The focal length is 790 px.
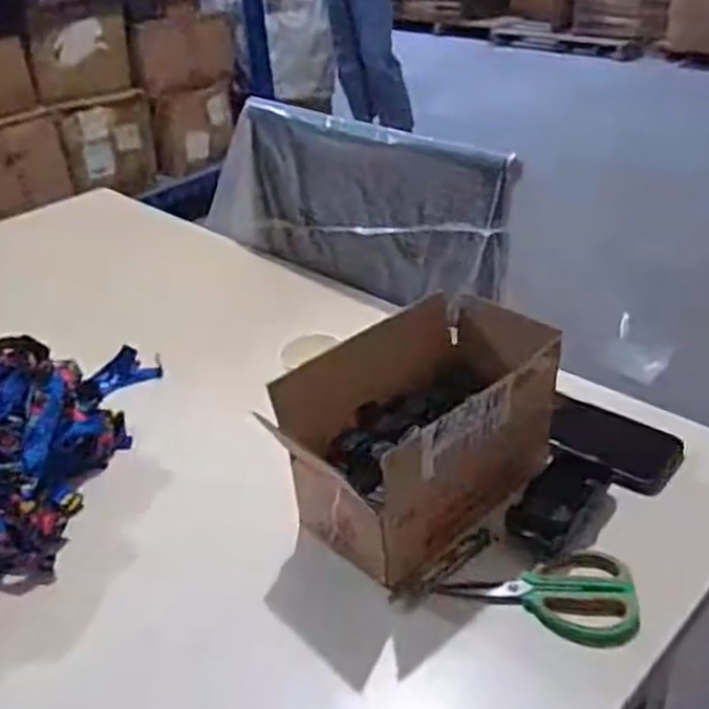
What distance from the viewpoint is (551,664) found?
0.542m

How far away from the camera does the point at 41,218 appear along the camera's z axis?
118.0 centimetres

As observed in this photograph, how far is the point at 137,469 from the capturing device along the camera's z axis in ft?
2.396

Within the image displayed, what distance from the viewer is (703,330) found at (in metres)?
2.038

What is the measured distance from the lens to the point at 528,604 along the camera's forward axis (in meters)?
0.586

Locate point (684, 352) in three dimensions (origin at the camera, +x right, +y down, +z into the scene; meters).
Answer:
(0.883, -0.004, 2.084)

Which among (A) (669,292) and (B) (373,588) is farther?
(A) (669,292)

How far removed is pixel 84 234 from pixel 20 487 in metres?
0.556

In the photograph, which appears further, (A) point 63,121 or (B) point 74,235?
(A) point 63,121

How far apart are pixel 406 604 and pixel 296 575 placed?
9.6 cm

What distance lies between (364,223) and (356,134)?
11.0 centimetres

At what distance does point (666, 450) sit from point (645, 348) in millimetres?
1545

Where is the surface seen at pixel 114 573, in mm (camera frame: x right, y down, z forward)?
(-194, 177, 643)

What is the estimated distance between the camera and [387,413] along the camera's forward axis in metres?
0.707

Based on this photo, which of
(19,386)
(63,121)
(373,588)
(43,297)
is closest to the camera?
(373,588)

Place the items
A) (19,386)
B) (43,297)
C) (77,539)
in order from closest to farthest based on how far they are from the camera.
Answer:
(77,539)
(19,386)
(43,297)

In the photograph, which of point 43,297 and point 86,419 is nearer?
point 86,419

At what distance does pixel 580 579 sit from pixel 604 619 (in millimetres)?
39

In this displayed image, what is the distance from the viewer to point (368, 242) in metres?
1.011

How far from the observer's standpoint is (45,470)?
711mm

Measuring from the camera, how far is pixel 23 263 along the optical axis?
1.144 metres

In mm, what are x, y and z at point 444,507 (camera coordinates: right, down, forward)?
(70, 119, 613)

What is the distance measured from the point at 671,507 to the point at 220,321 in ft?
2.066
